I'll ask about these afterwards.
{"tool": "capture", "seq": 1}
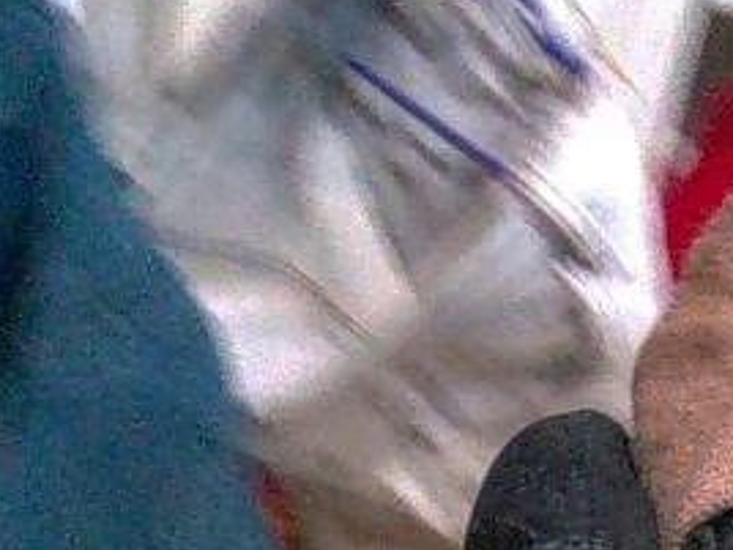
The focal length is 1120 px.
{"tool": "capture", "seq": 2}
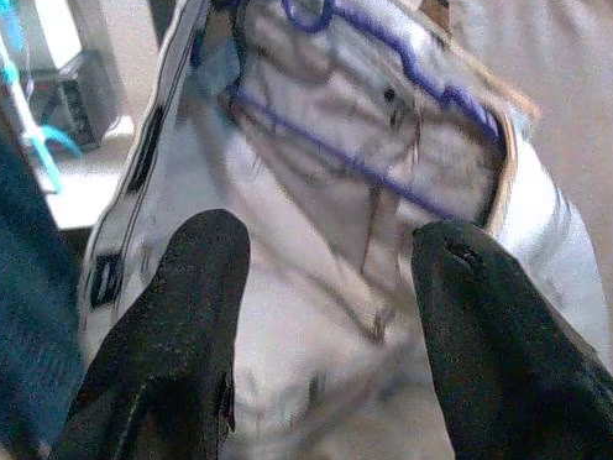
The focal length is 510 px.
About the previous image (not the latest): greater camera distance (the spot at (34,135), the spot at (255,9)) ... the spot at (255,9)
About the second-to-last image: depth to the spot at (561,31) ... 0.490 m
